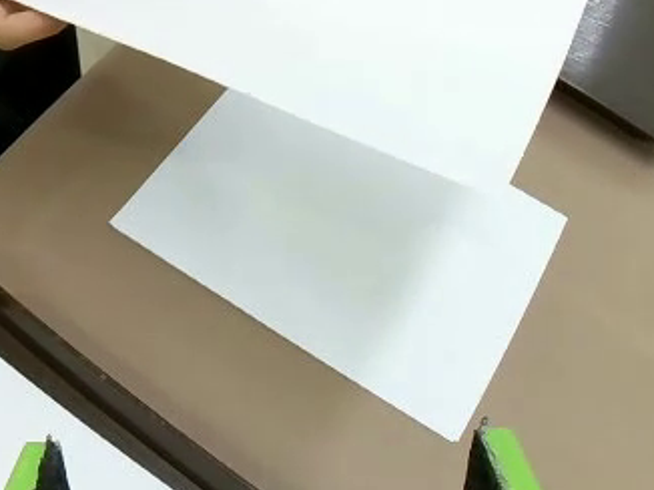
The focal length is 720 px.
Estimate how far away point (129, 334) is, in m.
0.505
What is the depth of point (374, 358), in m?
0.506
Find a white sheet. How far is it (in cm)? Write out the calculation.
Position in the image: (400, 272)
Edges: (188, 134), (512, 332)
Size in pixels = sqrt((512 - 188)**2 + (332 - 134)**2) = 380 px
Actual size ~ 30.0 cm
Distance from the camera = focal length * actual size / size in pixels = 720 * 30.0 / 380 = 56.8 cm
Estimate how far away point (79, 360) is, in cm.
47.7
